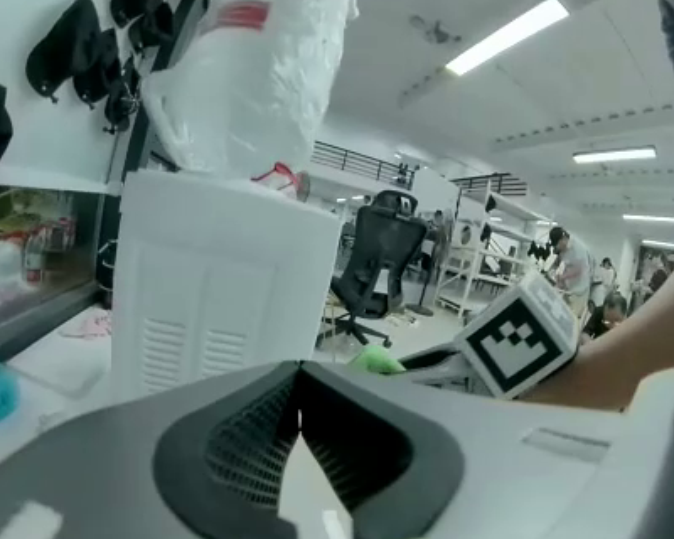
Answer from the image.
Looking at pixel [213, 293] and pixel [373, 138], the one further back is pixel [373, 138].
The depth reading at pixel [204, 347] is 0.3 meters.
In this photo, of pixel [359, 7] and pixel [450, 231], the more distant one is pixel [450, 231].
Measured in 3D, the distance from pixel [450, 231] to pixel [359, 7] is 3.3 meters.
